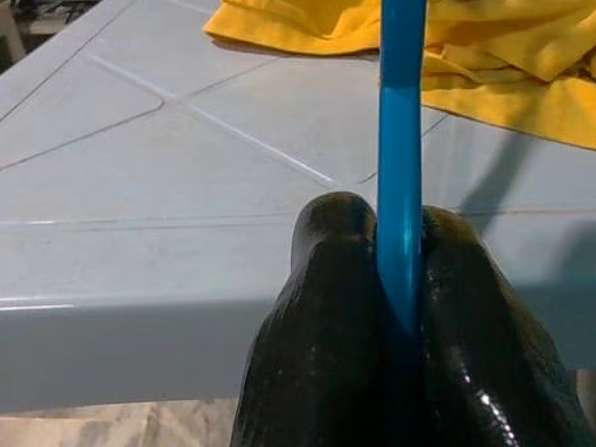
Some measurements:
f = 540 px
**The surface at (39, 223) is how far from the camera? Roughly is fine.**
Close to 178 millimeters.

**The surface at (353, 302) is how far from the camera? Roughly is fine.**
Close to 66 millimeters.

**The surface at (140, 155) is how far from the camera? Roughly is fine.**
Close to 215 millimeters.

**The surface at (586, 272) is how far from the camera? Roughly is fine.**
Close to 147 millimeters.

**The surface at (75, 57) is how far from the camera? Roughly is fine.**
Close to 319 millimeters.

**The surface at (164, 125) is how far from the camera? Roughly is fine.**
Close to 237 millimeters.

